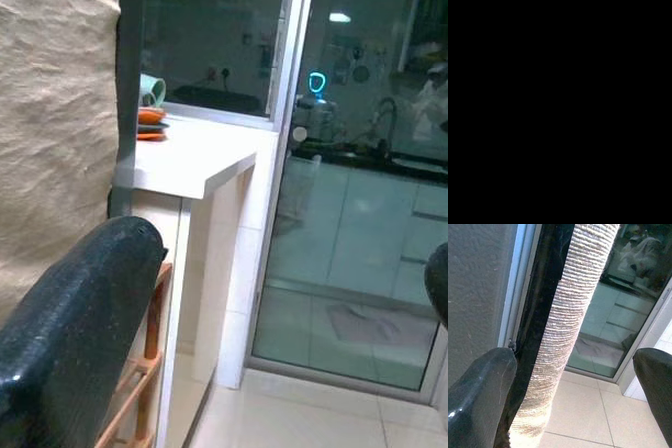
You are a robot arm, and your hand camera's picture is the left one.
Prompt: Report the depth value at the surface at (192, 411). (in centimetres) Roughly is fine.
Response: 102 centimetres.

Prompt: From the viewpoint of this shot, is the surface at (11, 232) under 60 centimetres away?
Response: Yep.

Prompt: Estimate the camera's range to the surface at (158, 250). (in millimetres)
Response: 100 millimetres.

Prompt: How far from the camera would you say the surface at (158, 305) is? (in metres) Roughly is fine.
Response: 0.75 metres.

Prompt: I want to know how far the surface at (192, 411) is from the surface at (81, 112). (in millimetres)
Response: 806 millimetres.

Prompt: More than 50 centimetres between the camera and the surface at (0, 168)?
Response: Nope.

